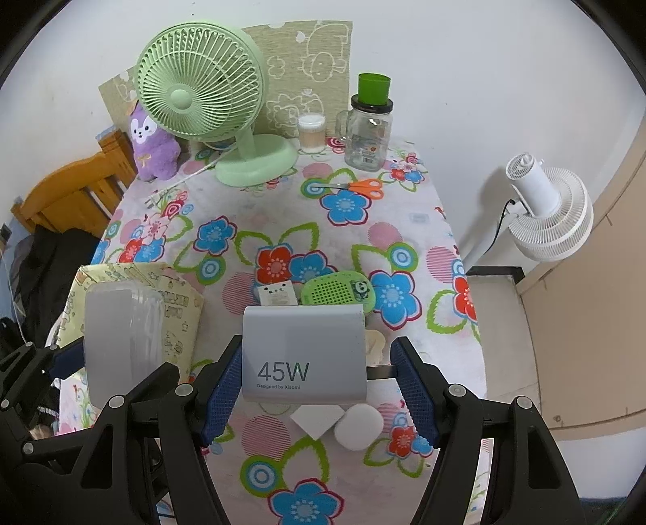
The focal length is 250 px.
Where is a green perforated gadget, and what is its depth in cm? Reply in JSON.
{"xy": [339, 286], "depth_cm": 31.8}
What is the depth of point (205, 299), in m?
0.323
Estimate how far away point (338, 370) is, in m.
0.101
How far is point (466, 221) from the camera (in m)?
0.767
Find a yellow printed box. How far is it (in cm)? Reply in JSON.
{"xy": [182, 303], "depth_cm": 26.0}
